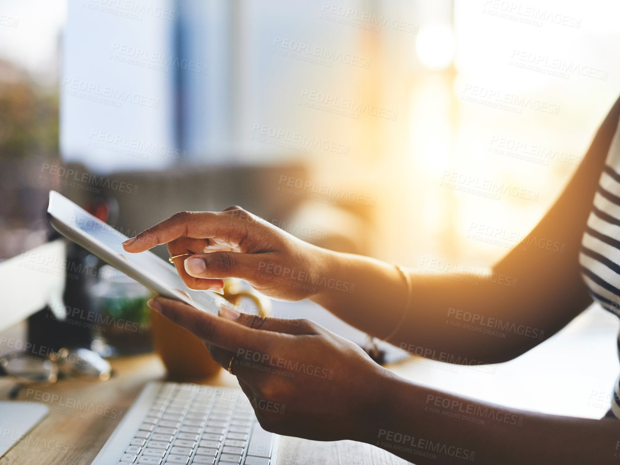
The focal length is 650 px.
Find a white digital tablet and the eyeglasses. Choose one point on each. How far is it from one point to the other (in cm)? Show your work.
White digital tablet: at (122, 258), depth ≈ 47.9 cm
Eyeglasses: at (50, 367), depth ≈ 66.0 cm
Gap across the image ≈ 16.9 cm
Depth gap = 66.0 − 47.9 = 18.1 cm
Total distance = √(gap across the image² + depth gap²) = √(16.9² + 18.1²) = 24.8 cm
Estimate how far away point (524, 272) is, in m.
0.702
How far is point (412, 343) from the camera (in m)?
0.692
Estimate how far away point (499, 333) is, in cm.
69.7
